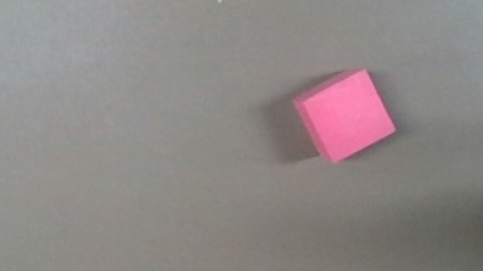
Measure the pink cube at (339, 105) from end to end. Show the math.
Physical size ≈ 6.5 cm
Edge pixels: (327, 81), (363, 150)
Size in pixels = √((363 − 327)² + (150 − 81)²) = 78 px
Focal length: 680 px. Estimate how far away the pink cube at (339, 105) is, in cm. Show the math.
Depth = focal length × physical size ÷ size in pixels = 680 × 6.5 ÷ 78 = 56.7 cm
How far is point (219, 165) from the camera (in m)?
0.633
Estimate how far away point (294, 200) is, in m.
0.633
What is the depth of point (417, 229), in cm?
63.1
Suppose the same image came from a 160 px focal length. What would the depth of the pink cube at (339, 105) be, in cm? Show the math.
Depth = focal length × physical size ÷ size in pixels = 160 × 6.5 ÷ 78 = 13.3 cm
